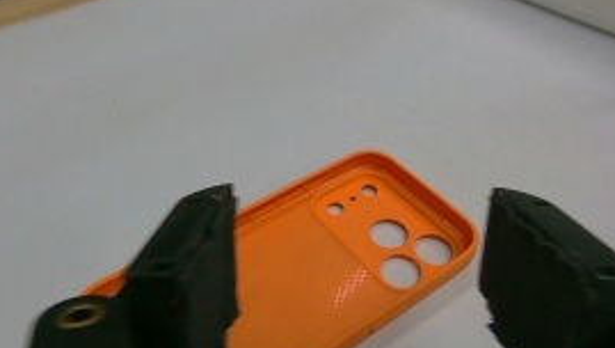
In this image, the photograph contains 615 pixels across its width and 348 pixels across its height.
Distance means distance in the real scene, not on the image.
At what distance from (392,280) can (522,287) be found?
0.118 meters

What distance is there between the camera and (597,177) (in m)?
0.252

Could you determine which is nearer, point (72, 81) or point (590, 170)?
point (590, 170)

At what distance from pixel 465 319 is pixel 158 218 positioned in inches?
5.44

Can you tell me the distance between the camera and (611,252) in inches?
3.02

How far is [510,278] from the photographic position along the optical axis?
92 millimetres

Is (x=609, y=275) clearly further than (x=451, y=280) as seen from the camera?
No

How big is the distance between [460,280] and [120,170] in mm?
169

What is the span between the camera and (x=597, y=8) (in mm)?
359

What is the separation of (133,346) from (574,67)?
0.341m

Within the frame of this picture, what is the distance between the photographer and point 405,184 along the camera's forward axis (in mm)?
235

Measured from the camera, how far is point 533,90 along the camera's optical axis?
1.013 ft

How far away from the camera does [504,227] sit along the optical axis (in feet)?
0.311

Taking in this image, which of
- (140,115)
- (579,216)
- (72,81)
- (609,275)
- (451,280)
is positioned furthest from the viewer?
(72,81)

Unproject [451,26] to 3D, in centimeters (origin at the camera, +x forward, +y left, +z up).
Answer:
(36.8, -10.5, 10.7)

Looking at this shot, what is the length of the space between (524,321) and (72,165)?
0.227 m

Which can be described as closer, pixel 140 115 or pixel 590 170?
pixel 590 170

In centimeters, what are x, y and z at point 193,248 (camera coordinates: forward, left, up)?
(7.9, 1.8, -1.2)

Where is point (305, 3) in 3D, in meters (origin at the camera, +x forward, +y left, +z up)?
(0.390, 0.002, 0.130)

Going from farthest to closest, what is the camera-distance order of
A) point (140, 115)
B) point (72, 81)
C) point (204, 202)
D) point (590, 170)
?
1. point (72, 81)
2. point (140, 115)
3. point (590, 170)
4. point (204, 202)

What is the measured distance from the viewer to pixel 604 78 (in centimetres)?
32.1

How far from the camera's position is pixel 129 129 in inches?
10.68

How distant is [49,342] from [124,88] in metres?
0.260
